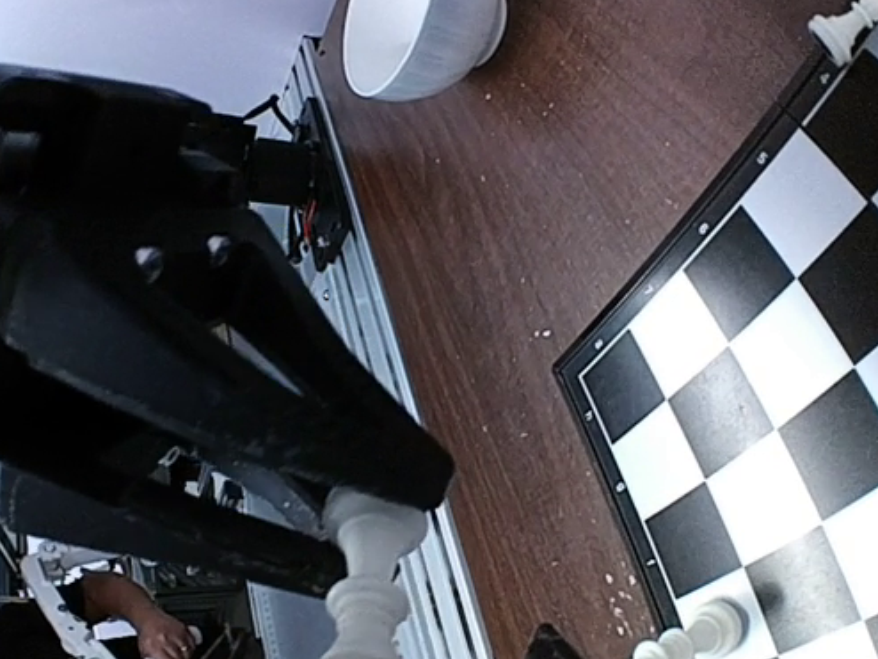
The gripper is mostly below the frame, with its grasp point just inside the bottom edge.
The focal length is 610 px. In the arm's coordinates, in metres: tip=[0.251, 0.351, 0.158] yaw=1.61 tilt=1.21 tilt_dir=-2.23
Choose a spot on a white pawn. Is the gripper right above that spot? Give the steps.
White pawn: at (717, 631)
Going straight down, the gripper lands at: (771, 552)
Offset right in the image ≈ -0.015 m
Offset up in the image ≈ -0.024 m
Image right, in the arm's axes = (cos(yaw), sin(yaw)) = (cos(1.61), sin(1.61)) = (-0.039, 0.999)
Image up, in the arm's axes = (-sin(yaw), cos(yaw)) = (-0.999, -0.039)
Move = offset right · image right + offset up · image up = -0.015 · (-0.039, 0.999) + (-0.024) · (-0.999, -0.039) = (0.025, -0.014) m
New position = tip + move = (0.251, 0.351) + (0.025, -0.014) = (0.276, 0.337) m
Length of the move = √(0.025² + (-0.014)²) = 0.029 m
Lined up (within 0.02 m)? 0.029 ≥ 0.02, so no
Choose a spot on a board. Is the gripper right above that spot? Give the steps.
Board: at (752, 391)
Going straight down, the gripper lands at: (771, 552)
Offset right in the image ≈ -0.003 m
Offset up in the image ≈ 0.050 m
Image right, in the arm's axes = (cos(yaw), sin(yaw)) = (cos(1.61), sin(1.61)) = (-0.039, 0.999)
Image up, in the arm's axes = (-sin(yaw), cos(yaw)) = (-0.999, -0.039)
Move = offset right · image right + offset up · image up = -0.003 · (-0.039, 0.999) + 0.050 · (-0.999, -0.039) = (-0.050, -0.005) m
New position = tip + move = (0.251, 0.351) + (-0.050, -0.005) = (0.201, 0.346) m
Length of the move = √((-0.050)² + (-0.005)²) = 0.050 m
Lined up (within 0.02 m)? 0.050 ≥ 0.02, so no
